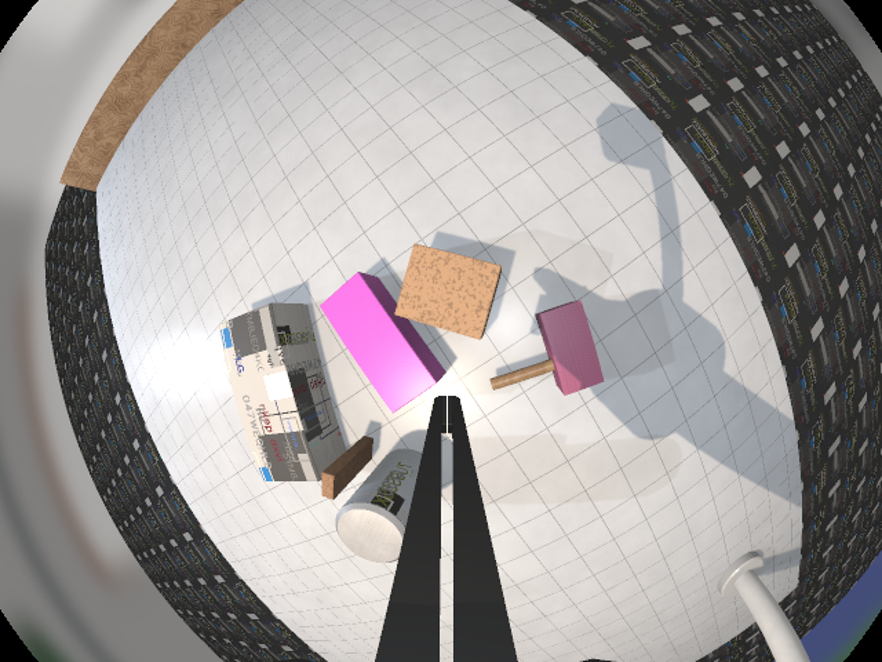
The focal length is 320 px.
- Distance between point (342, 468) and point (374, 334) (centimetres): 12.7 centimeters
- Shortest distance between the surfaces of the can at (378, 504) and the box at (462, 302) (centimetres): 14.0 centimeters
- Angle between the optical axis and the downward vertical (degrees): 11°
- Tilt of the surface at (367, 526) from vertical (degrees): 90°
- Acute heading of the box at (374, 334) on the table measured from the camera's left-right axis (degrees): 53°
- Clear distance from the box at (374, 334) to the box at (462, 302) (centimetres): 0.5 centimeters
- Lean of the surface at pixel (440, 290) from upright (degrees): 90°
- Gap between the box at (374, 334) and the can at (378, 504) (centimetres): 5.6 centimeters
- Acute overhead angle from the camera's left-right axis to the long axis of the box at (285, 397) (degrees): 76°
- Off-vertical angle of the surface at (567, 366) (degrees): 90°
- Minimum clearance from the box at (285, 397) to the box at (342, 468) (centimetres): 1.8 centimeters
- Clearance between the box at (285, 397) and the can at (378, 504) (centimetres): 4.2 centimeters
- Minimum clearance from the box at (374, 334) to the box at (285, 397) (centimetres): 4.5 centimeters
